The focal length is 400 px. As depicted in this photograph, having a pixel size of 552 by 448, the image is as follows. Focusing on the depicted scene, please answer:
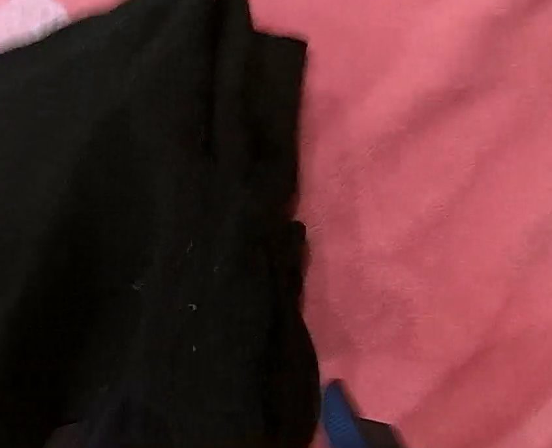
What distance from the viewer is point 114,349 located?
0.537 ft

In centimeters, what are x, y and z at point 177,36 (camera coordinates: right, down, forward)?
(-4.7, -9.8, 18.8)

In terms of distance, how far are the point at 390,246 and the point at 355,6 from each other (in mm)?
153

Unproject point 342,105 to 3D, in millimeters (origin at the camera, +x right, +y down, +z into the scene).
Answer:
(34, -60, 195)

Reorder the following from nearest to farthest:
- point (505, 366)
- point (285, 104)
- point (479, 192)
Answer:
point (505, 366) < point (479, 192) < point (285, 104)

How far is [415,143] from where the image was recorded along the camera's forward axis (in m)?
0.18

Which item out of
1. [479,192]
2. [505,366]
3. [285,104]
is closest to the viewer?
[505,366]

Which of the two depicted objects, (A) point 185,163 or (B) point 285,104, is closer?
(A) point 185,163

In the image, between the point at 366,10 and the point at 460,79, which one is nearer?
the point at 460,79

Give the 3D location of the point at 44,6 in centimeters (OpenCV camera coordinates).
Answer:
(-20.5, -21.6, 29.4)

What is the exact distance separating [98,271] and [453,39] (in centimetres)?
22.2

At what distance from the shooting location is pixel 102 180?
17.8 centimetres

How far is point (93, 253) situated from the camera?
173mm

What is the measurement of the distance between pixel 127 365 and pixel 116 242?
56 millimetres

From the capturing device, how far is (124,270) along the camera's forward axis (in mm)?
172

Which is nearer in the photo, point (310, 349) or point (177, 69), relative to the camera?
point (310, 349)

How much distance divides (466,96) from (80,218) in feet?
0.66

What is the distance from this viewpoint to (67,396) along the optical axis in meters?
0.16

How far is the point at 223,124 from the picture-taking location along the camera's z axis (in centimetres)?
17.8

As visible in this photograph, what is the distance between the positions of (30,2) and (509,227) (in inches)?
17.51

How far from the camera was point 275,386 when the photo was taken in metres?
0.15

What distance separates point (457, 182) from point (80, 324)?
188 millimetres

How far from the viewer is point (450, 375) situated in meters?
0.15
